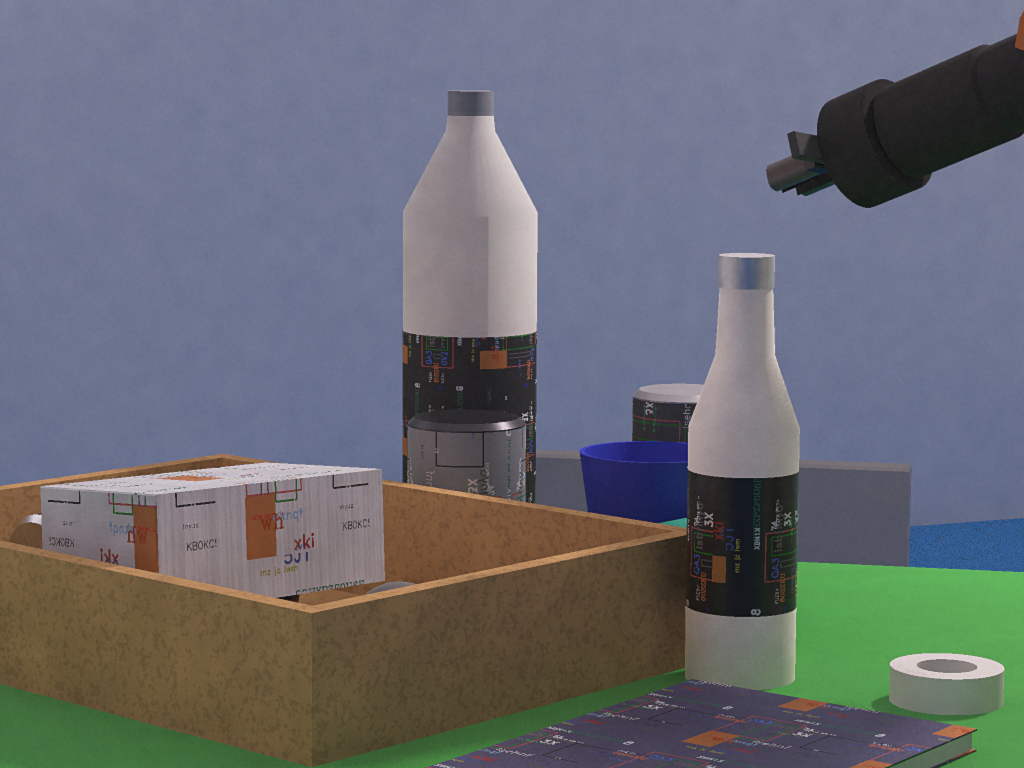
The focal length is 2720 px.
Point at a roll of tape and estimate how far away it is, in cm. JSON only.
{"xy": [946, 684], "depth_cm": 140.6}
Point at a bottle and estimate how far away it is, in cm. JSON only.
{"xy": [470, 279], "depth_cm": 173.9}
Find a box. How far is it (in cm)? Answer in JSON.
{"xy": [229, 525], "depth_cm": 144.7}
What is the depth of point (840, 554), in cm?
353.6
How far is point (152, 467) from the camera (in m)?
1.720
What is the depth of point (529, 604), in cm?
140.7
